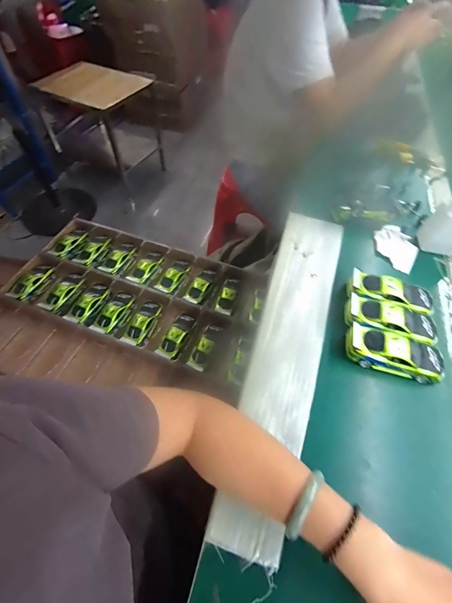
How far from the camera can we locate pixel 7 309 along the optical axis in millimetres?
678

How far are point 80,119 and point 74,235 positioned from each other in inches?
60.75

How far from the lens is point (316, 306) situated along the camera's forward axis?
463 mm

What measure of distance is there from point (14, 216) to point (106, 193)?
0.515 m

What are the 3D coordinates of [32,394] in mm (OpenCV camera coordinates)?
(-123, 59, 182)

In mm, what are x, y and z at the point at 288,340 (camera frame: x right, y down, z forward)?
(93, 58, 428)

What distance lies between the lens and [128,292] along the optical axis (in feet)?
2.378

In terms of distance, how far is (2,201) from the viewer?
156.9cm

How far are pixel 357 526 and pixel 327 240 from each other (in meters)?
0.435

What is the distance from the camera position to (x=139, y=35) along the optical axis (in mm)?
1953

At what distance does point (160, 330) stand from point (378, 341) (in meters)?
0.459

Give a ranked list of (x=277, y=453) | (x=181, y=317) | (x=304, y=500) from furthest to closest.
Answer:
(x=181, y=317) > (x=277, y=453) > (x=304, y=500)

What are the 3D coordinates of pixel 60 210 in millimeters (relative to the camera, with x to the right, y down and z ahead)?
(-891, -487, 1541)

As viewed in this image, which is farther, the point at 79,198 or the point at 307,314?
the point at 79,198

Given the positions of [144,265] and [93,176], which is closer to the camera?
[144,265]

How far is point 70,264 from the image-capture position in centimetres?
75.9

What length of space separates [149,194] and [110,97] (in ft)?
1.887

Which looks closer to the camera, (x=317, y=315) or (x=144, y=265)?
(x=317, y=315)

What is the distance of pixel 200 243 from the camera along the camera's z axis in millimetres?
1469

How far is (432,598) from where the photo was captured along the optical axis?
0.749ft

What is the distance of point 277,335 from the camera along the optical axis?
43.2 centimetres

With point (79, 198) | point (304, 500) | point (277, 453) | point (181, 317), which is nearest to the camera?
point (304, 500)

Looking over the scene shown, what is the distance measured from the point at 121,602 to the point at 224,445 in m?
0.154
